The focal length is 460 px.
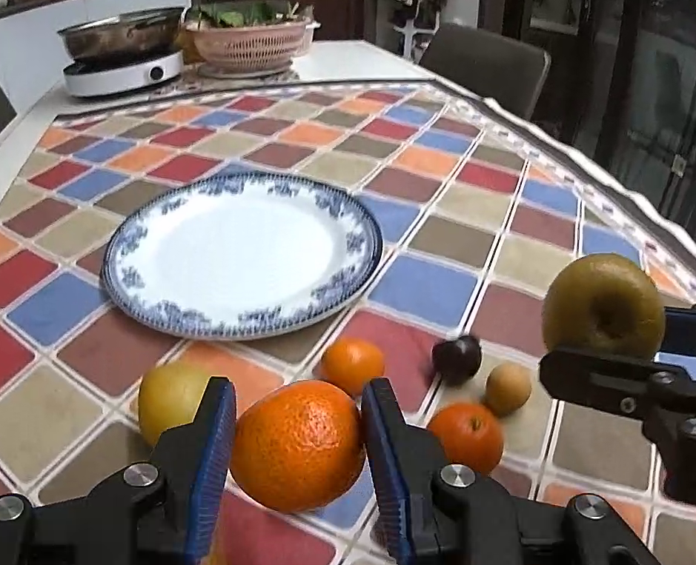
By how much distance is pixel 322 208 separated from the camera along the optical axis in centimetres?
39.4

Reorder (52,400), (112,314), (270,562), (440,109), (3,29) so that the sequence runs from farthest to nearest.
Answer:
(3,29), (440,109), (112,314), (52,400), (270,562)

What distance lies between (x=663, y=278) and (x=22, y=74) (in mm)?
2198

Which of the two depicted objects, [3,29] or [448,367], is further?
[3,29]

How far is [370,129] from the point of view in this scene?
1.908 feet

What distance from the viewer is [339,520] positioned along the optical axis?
0.193 m

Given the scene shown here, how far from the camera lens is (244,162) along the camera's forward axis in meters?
0.483

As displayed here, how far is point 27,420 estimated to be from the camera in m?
0.212

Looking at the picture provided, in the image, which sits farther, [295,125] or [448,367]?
[295,125]

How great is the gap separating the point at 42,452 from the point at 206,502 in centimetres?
19.3

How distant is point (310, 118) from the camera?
609 millimetres

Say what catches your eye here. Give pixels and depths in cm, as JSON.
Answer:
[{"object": "apple", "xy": [604, 306], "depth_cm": 13.7}, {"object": "empty blue-rimmed white plate", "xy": [126, 276], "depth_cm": 30.4}, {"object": "dark plum", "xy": [457, 359], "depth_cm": 25.2}, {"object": "steel pot", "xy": [124, 36], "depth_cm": 65.0}, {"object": "yellow fruit", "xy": [170, 402], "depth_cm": 18.9}, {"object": "small tan fruit", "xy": [509, 389], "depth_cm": 23.5}]

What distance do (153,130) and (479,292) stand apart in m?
0.491

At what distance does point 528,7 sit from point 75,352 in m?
2.173

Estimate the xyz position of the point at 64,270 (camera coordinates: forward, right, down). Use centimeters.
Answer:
(32.0, -23.0, -0.9)

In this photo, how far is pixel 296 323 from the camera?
0.276 metres

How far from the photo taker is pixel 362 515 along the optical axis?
19.6 cm

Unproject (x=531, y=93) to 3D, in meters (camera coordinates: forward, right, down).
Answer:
(0.727, 0.338, -0.335)
